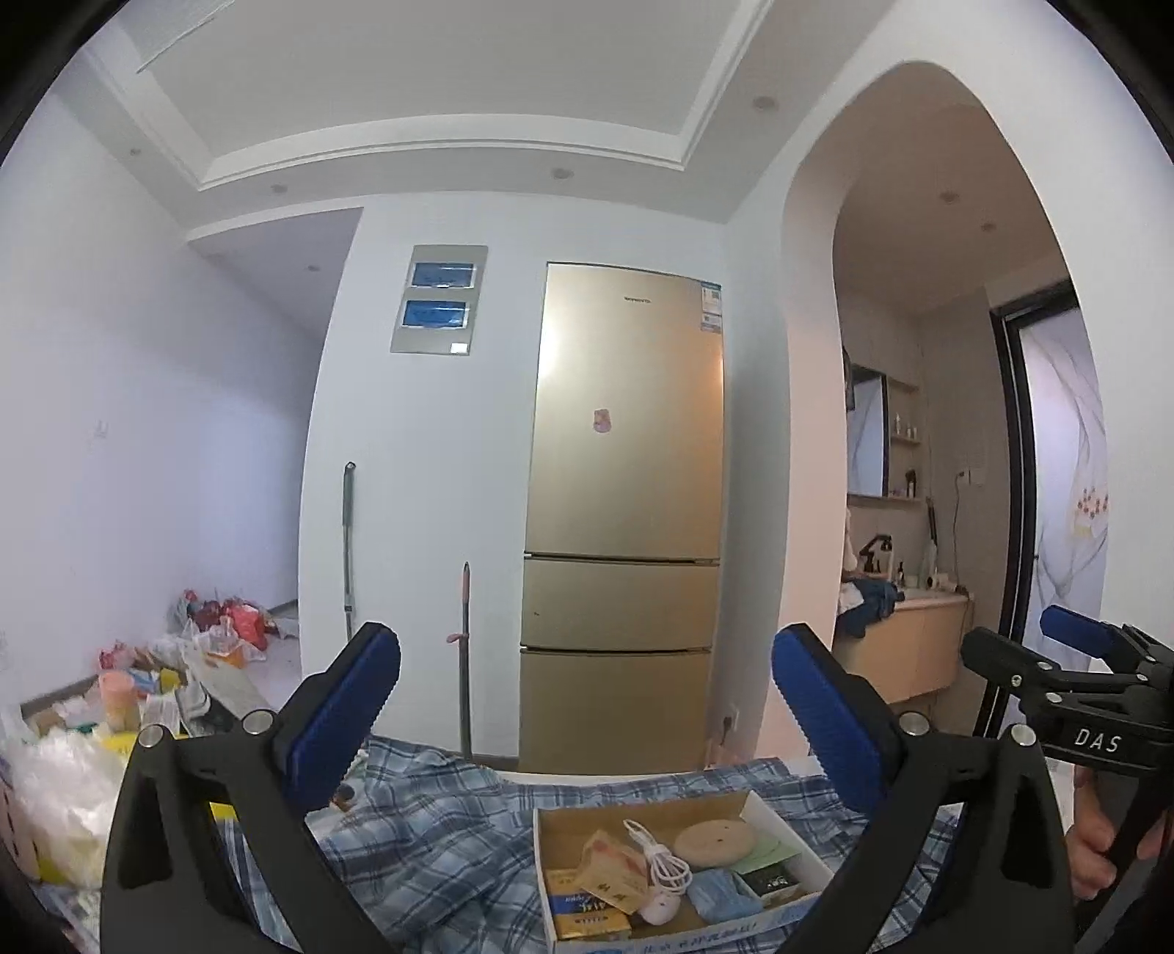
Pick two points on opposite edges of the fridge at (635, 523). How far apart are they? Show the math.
True size ≈ 51.6 cm
Endpoints: (527, 516), (720, 529)
Apparent size = sqrt((720 - 527)^2 + (529 - 516)^2) = 193 px
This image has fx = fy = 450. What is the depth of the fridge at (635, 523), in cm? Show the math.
Distance from the camera = focal length * true size / apparent size = 450 * 51.6 / 193 = 120.3 cm
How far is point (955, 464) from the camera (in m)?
1.671
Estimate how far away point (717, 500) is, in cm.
119.0
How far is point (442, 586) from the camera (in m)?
1.590
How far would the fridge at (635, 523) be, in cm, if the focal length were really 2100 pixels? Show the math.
Distance from the camera = focal length * true size / apparent size = 2100 * 51.6 / 193 = 561.5 cm
